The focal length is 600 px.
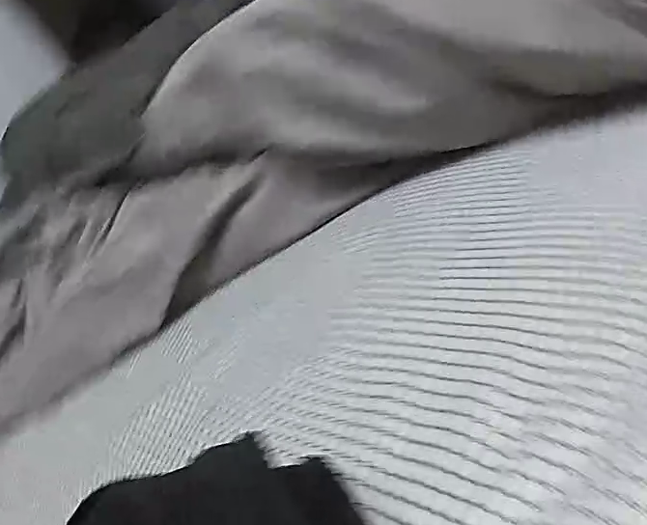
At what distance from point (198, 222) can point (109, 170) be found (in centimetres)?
16.8

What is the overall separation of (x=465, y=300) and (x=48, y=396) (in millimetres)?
513

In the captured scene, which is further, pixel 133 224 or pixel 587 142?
pixel 133 224

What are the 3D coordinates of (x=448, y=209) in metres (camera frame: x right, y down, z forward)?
(0.096, -0.043, 0.456)

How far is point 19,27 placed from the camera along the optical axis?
161.5 centimetres

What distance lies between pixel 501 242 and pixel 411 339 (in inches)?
3.72

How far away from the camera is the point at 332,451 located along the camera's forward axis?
1.000 ft

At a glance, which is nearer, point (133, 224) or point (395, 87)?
point (395, 87)

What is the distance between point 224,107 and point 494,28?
0.268 metres

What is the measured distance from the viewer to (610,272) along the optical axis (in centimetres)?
29.8

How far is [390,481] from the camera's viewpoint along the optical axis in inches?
10.44

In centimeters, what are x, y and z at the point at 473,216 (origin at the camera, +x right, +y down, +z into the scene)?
(10.9, -3.7, 43.0)

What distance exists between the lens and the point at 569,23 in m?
0.390

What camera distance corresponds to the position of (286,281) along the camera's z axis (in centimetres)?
51.8

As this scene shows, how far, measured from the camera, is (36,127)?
0.788m

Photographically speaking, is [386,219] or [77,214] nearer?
[386,219]

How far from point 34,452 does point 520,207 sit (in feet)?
1.766

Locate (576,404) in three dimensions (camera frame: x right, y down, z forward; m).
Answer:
(0.112, 0.058, 0.241)

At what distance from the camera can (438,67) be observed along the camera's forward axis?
0.449 metres

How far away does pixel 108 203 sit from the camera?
681mm

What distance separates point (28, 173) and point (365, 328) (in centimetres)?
61.3
